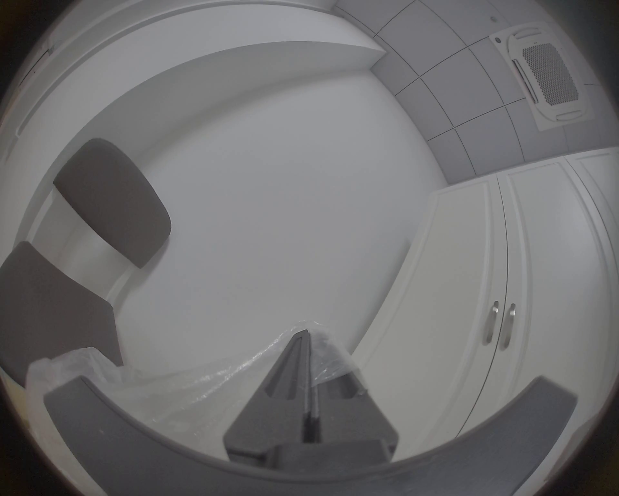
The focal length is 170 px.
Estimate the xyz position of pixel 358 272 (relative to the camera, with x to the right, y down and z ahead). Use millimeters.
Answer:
(241, 113, 799)

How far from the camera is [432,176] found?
52.31 inches

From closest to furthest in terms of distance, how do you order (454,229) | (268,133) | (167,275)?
1. (167,275)
2. (454,229)
3. (268,133)

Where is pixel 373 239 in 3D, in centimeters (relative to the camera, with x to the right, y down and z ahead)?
(34.2, -5.7, 86.1)

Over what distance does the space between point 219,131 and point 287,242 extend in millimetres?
545

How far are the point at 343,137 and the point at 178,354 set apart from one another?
1.277 m

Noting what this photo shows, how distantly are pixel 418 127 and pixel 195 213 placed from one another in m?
2.211

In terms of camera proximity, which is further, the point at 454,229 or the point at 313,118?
the point at 313,118

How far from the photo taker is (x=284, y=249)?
64.5cm

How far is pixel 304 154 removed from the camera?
711 millimetres

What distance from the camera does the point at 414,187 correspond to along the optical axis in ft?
3.686

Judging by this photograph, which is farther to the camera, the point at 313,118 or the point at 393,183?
the point at 393,183

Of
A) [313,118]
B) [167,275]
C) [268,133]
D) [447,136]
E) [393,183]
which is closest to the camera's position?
[167,275]

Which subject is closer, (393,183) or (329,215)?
(329,215)

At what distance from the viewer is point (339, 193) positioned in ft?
2.565

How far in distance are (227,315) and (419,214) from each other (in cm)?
135.9

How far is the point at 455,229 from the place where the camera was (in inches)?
21.44

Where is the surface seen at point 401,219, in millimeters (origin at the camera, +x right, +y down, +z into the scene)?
(598, -199, 995)

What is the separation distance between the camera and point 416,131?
1299 mm

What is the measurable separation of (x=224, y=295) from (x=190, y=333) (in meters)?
0.191

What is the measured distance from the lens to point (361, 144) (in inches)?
34.99

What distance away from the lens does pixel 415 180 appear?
44.98 inches

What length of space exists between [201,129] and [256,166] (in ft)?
0.956
